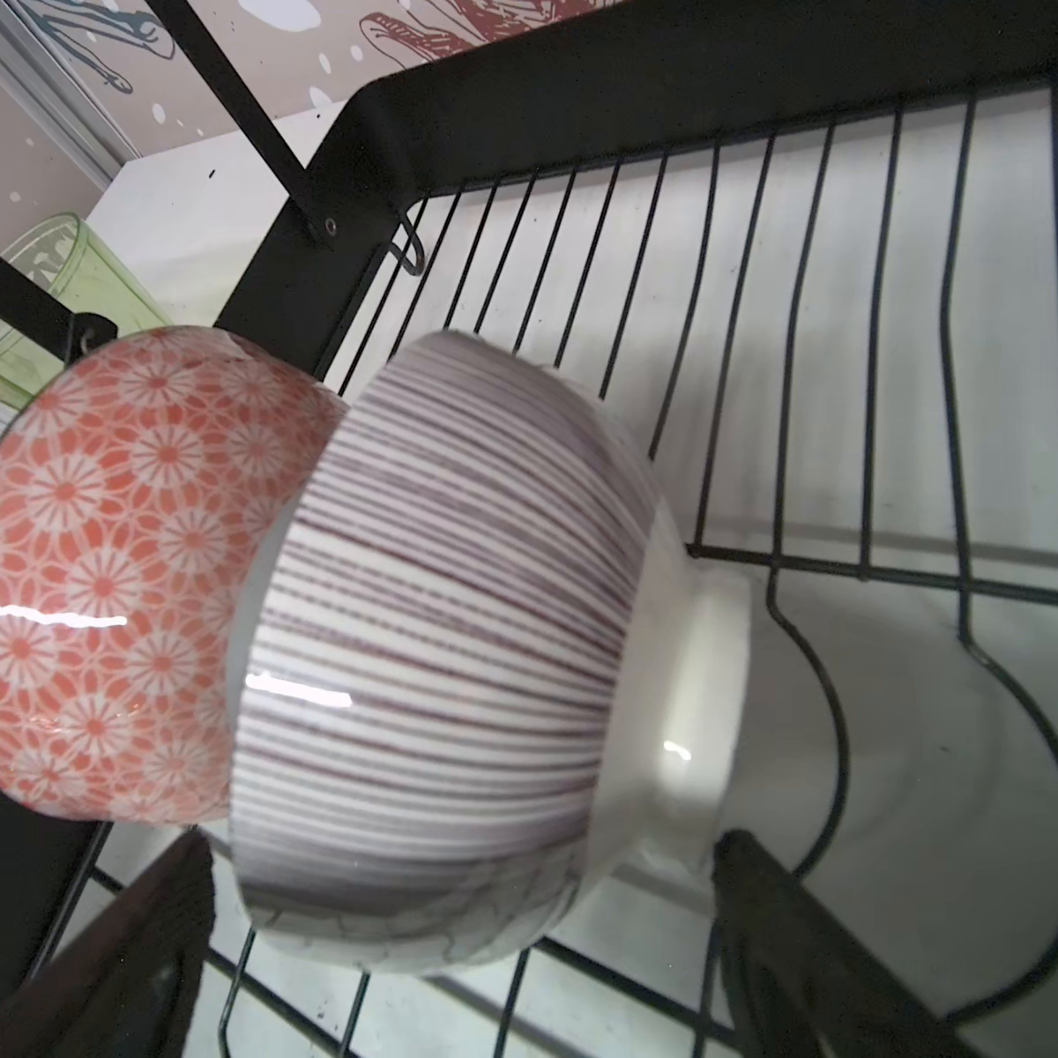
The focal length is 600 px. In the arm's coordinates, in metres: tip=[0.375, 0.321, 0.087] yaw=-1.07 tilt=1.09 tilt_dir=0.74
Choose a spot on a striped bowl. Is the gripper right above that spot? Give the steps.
Striped bowl: at (444, 595)
Going straight down, the gripper lands at: (457, 859)
Offset right in the image ≈ 0.017 m (as if seen from straight overhead; perspective puts the point's pixel left of the landing spot)
Offset up in the image ≈ 0.024 m
Image right, in the arm's axes = (cos(yaw), sin(yaw)) = (cos(-1.07), sin(-1.07)) = (0.480, -0.877)
Image up, in the arm's axes = (-sin(yaw), cos(yaw)) = (0.877, 0.480)
Move = offset right × image right + offset up × image up = 0.017 × (0.480, -0.877) + 0.024 × (0.877, 0.480) = (0.029, -0.003) m
New position = tip + move = (0.375, 0.321) + (0.029, -0.003) = (0.404, 0.318) m
Distance to move = √(0.029² + (-0.003)²) = 0.029 m
Lined up (within 0.02 m)? 0.029 ≥ 0.02, so no
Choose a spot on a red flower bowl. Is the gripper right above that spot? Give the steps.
Red flower bowl: at (115, 568)
Going straight down, the gripper lands at: (457, 859)
Offset right in the image ≈ -0.048 m
Offset up in the image ≈ 0.042 m
Image right, in the arm's axes = (cos(yaw), sin(yaw)) = (cos(-1.07), sin(-1.07)) = (0.480, -0.877)
Image up, in the arm's axes = (-sin(yaw), cos(yaw)) = (0.877, 0.480)
Move = offset right × image right + offset up × image up = -0.048 × (0.480, -0.877) + 0.042 × (0.877, 0.480) = (0.014, 0.062) m
New position = tip + move = (0.375, 0.321) + (0.014, 0.062) = (0.389, 0.383) m
Distance to move = √(0.014² + 0.062²) = 0.064 m
Lined up (within 0.02 m)? 0.064 ≥ 0.02, so no
